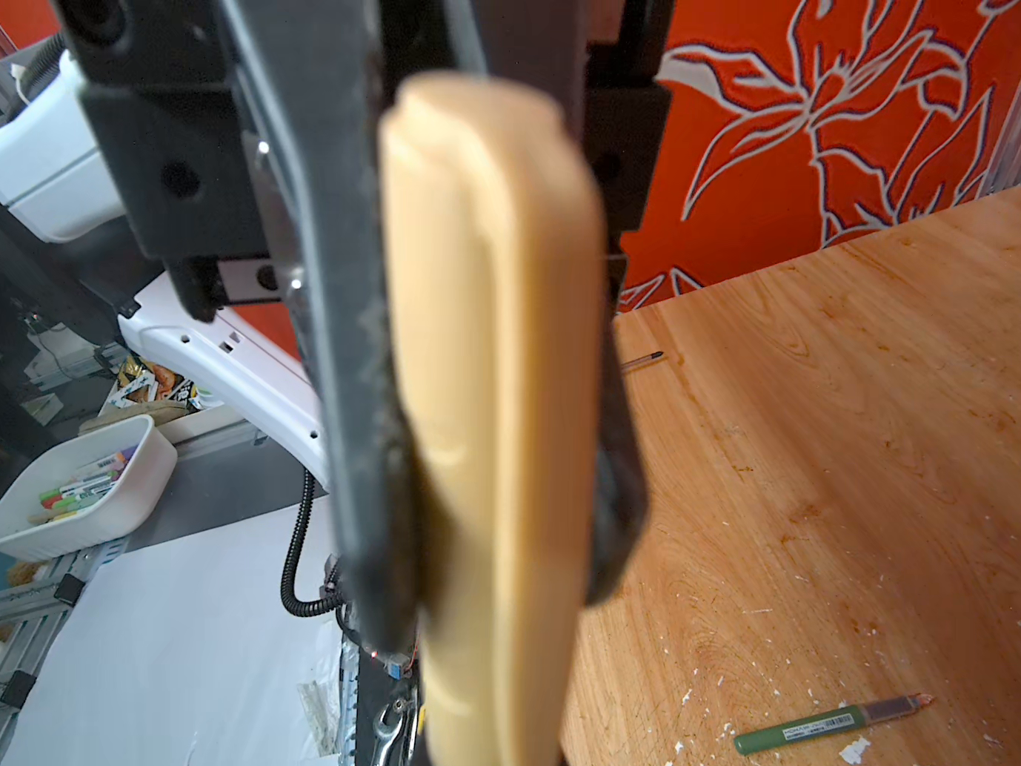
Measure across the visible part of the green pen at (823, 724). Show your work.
Real size ≈ 12.8 cm
Edge pixels: (735, 745), (933, 699)
Apparent size = √((933 − 735)² + (745 − 699)²) = 203 px
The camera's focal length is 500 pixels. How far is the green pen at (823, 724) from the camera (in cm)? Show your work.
Depth = focal length × real size / apparent size = 500 × 12.8 / 203 = 31.5 cm
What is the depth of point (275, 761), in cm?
41.6
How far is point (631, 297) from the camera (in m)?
0.714
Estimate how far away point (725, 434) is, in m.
0.495
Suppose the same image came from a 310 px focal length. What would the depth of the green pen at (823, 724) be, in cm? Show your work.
Depth = focal length × real size / apparent size = 310 × 12.8 / 203 = 19.5 cm
